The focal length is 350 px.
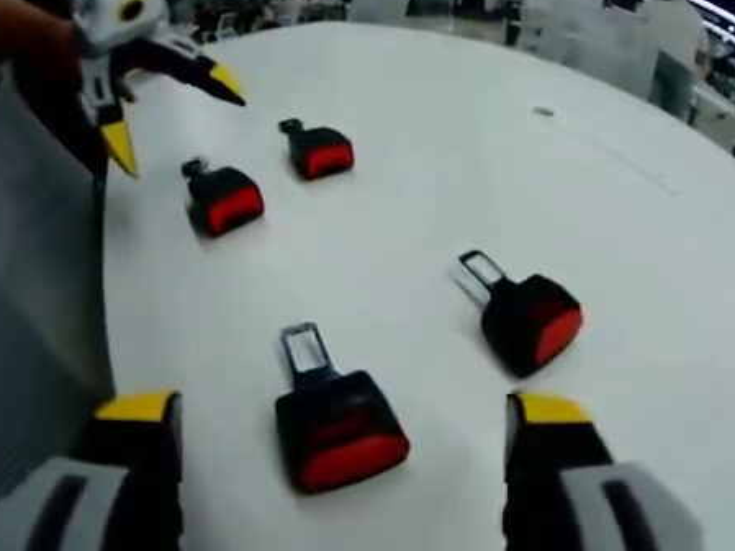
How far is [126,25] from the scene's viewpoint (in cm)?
17.6

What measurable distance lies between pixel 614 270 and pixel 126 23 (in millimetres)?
444

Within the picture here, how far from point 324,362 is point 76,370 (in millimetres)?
167

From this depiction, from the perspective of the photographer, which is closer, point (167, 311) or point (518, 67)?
point (167, 311)

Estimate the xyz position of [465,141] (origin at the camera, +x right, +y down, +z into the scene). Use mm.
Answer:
(117, -152, 368)

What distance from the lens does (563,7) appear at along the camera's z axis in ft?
2.672

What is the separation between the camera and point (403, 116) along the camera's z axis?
417 mm

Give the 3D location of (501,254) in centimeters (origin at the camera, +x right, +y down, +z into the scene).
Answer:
(9.7, -1.4, 23.7)

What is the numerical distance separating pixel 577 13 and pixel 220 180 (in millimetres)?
1315

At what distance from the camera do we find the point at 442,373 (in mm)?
174

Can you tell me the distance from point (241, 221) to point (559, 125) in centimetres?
46.3

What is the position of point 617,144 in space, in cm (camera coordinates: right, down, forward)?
(39.3, -18.6, 40.1)

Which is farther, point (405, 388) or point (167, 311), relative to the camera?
point (167, 311)

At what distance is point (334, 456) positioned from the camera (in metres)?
0.122

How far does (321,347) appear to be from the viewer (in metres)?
0.181

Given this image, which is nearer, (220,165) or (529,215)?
(529,215)

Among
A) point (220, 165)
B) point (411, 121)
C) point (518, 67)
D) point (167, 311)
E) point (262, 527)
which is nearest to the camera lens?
point (262, 527)

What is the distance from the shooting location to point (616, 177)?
326 mm

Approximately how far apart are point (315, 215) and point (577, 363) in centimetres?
21.6

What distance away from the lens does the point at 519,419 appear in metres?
0.091

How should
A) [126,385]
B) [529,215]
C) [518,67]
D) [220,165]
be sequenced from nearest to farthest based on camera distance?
[126,385], [529,215], [220,165], [518,67]

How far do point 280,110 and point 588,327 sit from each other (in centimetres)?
46.4

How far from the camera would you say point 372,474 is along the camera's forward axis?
0.133 metres
